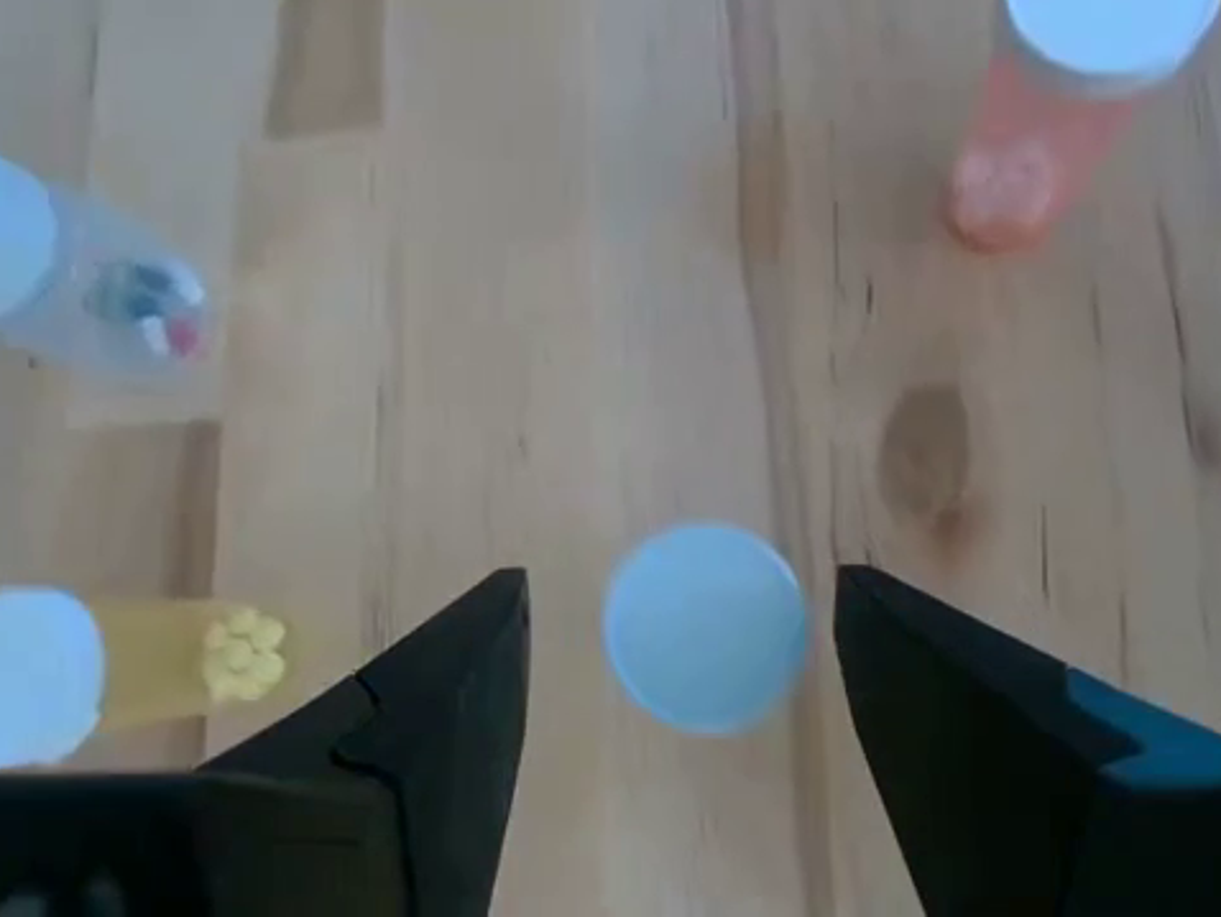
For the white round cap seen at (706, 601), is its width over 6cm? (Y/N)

N

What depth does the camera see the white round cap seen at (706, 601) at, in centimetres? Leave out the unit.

10.5

